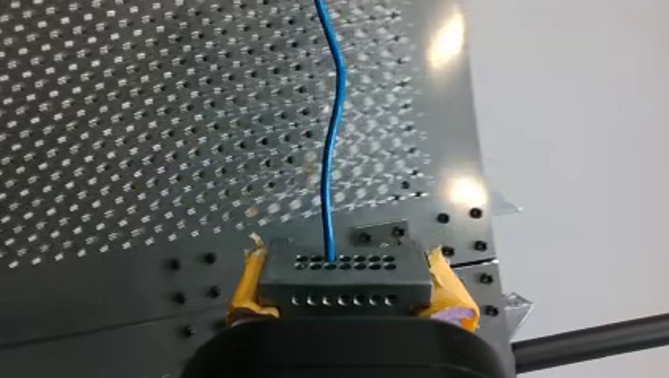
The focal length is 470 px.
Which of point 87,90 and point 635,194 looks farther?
point 635,194

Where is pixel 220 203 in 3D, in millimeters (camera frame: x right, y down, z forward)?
(-104, 1, 422)

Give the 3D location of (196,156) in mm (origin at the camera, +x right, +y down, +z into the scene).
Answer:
(-124, -41, 422)

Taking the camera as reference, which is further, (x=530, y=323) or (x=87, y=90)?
(x=530, y=323)

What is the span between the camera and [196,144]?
0.419 meters

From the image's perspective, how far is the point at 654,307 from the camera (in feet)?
1.561

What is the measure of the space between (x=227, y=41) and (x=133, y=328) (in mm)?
267

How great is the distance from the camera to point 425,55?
16.68 inches

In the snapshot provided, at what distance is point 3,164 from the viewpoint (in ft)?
1.362

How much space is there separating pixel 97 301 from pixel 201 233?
10.9 cm

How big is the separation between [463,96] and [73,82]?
0.342m

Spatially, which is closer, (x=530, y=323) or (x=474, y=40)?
(x=474, y=40)

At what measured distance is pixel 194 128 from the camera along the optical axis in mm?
421

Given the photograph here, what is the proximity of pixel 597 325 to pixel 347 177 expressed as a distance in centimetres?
29.5

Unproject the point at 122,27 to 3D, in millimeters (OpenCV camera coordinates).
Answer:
(-186, -152, 414)

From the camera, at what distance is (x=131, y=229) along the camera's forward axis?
1.378 ft

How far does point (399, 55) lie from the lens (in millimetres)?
423

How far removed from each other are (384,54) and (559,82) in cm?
16.4

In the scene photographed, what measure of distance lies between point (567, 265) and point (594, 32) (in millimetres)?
218

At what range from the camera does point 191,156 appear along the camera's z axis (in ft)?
1.385

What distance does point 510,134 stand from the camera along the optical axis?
43.9 centimetres
